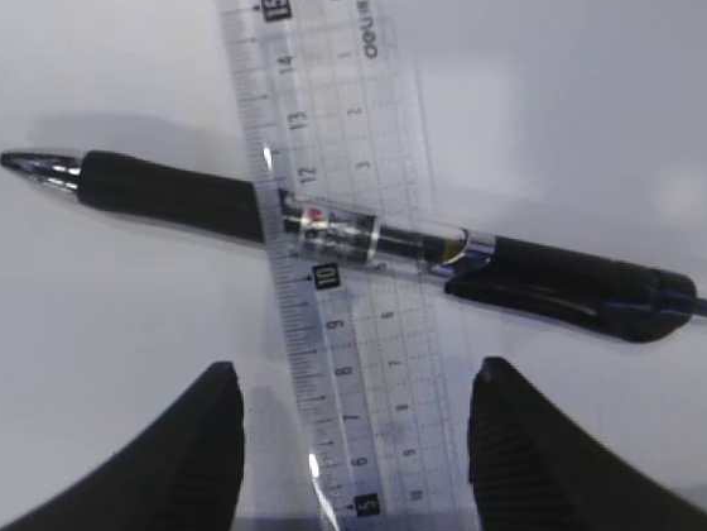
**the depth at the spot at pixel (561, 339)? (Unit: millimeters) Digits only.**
137

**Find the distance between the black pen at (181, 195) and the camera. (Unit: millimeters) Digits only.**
119

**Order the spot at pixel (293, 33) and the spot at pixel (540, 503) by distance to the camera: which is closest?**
spot at pixel (540, 503)

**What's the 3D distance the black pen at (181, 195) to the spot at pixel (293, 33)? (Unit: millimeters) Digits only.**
38

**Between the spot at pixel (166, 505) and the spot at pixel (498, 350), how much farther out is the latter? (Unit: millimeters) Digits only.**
63

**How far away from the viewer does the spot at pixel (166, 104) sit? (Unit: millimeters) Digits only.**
123

